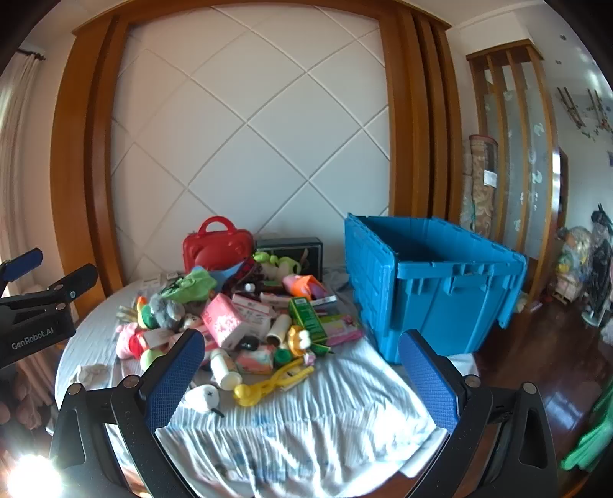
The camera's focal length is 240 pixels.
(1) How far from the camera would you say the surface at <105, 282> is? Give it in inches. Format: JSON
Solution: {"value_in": 36.7}
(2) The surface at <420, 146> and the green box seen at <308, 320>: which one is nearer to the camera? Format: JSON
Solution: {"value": "green box seen at <308, 320>"}
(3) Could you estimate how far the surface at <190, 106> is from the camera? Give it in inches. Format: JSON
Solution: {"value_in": 34.1}
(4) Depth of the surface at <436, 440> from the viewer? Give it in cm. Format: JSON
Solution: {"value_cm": 37.5}
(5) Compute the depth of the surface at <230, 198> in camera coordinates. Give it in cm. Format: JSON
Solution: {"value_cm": 106.3}
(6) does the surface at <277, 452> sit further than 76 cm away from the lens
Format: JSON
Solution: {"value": false}
